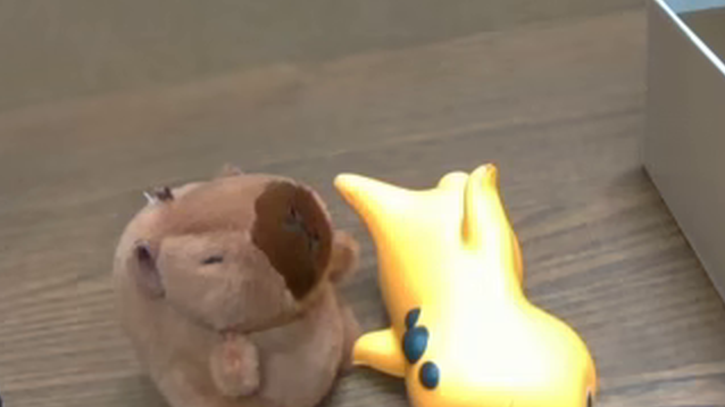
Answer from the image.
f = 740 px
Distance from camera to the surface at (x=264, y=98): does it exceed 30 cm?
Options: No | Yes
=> Yes
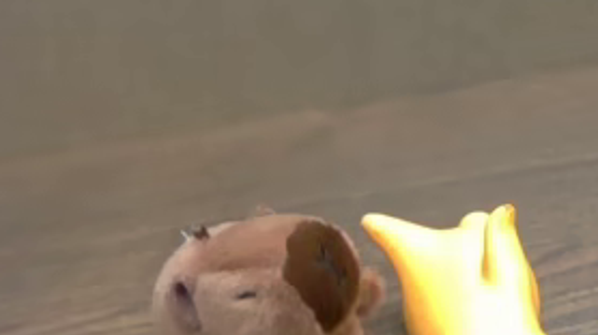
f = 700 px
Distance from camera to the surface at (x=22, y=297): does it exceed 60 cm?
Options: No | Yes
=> No
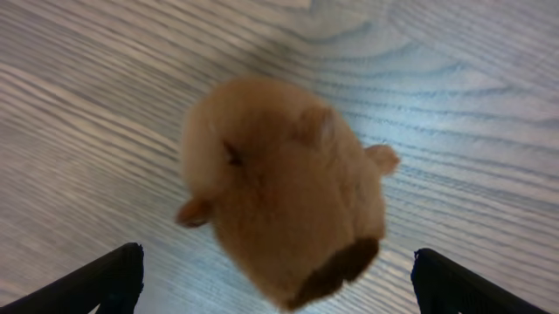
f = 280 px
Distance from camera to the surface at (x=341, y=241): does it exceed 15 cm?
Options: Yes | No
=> No
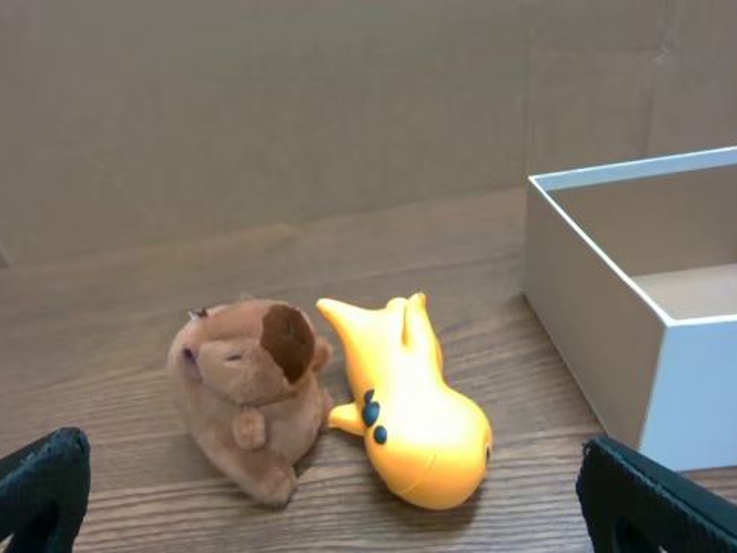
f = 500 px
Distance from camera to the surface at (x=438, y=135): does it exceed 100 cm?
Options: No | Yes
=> No
